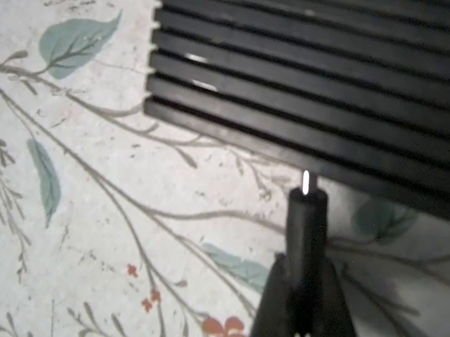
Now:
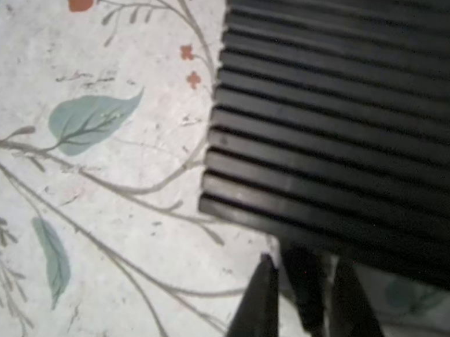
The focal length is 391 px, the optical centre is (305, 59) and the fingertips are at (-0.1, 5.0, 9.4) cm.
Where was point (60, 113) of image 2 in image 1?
[48, 36]
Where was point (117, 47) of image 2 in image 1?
out of view
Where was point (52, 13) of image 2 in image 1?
out of view
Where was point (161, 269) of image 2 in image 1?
[140, 190]
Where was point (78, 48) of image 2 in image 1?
out of view
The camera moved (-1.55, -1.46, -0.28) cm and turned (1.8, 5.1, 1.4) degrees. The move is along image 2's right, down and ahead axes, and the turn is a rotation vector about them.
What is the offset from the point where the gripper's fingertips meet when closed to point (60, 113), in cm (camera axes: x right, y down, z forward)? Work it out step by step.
Same point in image 1: (48, 36)
Lens distortion: small
Without the rotation = (48, 36) rotated by (-1.8, -5.1, -1.4) degrees = (-5, 54)
Shift in x = -5 - 60 = -65 px
Pixels from centre = -5 - 305 = -310 px
Depth = (focal length * move right - pixels from centre * move ahead) / shift = (391 * (-1.55) - (-310) * (-0.28)) / (-65) = (-606.05 - 86.8) / (-65) = -692.85 / (-65) = 10.7 cm
Right of the camera = (x - centre x) * depth / focal length = (60 - 305) * 10.7 / 391 = -6.7 cm
Down from the camera = (y - centre y) * depth / focal length = (113 - 59) * 10.7 / 391 = 1.5 cm
Offset = (right, down, depth) - fingertips = (-6.7, 1.5, 10.7) - (-0.1, 5.0, 9.4) = (-6.6, -3.5, 1.3) cm
Would closing now pinch that exact spot? no
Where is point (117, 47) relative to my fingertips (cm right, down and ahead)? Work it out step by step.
Same point in image 1: out of view, so can't triangulate
Depth: about 10.1 cm
Right of the camera = (x - centre x) * depth / focal length = (117 - 305) * 10.1 / 391 = -4.9 cm
Down from the camera = (y - centre y) * depth / focal length = (47 - 59) * 10.1 / 391 = -0.3 cm
Offset = (right, down, depth) - fingertips = (-4.9, -0.3, 10.1) - (-0.1, 5.0, 9.4) = (-4.8, -5.3, 0.7) cm
Would closing now pinch that exact spot? no
